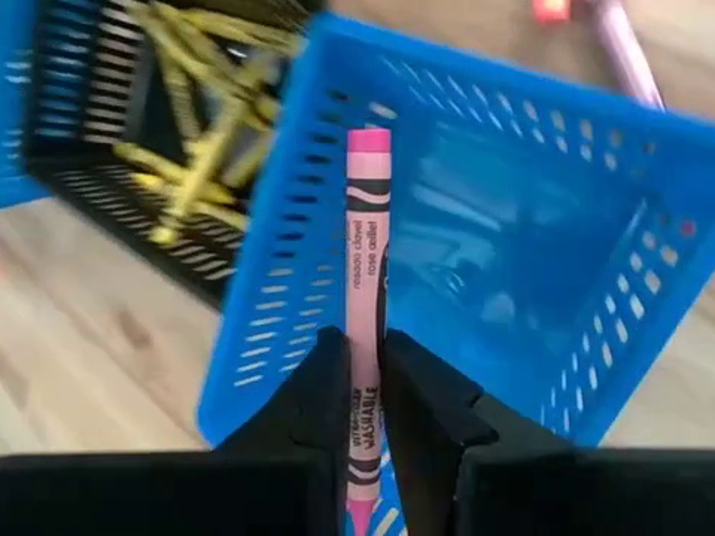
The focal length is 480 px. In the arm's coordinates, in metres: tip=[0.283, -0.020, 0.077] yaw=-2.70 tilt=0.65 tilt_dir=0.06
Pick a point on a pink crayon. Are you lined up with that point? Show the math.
Pink crayon: at (368, 142)
Spot straight below the gripper: (485, 294)
Offset right in the image ≈ 0.008 m, ignoring height (the point only appears left of the landing spot because of the viewpoint)
Offset up in the image ≈ 0.044 m
Image right, in the arm's axes = (cos(yaw), sin(yaw)) = (cos(-2.70), sin(-2.70)) = (-0.904, -0.427)
Image up, in the arm's axes = (-sin(yaw), cos(yaw)) = (0.427, -0.904)
Move = offset right × image right + offset up × image up = 0.008 × (-0.904, -0.427) + 0.044 × (0.427, -0.904) = (0.012, -0.043) m
Goal = tip + move = (0.283, -0.020) + (0.012, -0.043) = (0.295, -0.063) m
Distance to move = √(0.012² + (-0.043)²) = 0.045 m
Lined up (within 0.02 m)? 0.045 ≥ 0.02, so no
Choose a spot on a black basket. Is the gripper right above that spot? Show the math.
Black basket: at (97, 106)
Spot straight below the gripper: (485, 294)
Offset right in the image ≈ -0.191 m
Offset up in the image ≈ 0.083 m
Image right, in the arm's axes = (cos(yaw), sin(yaw)) = (cos(-2.70), sin(-2.70)) = (-0.904, -0.427)
Image up, in the arm's axes = (-sin(yaw), cos(yaw)) = (0.427, -0.904)
Move = offset right × image right + offset up × image up = -0.191 × (-0.904, -0.427) + 0.083 × (0.427, -0.904) = (0.208, 0.007) m
Goal = tip + move = (0.283, -0.020) + (0.208, 0.007) = (0.491, -0.013) m
Distance to move = √(0.208² + 0.007²) = 0.208 m
Lined up (within 0.02 m)? 0.208 ≥ 0.02, so no
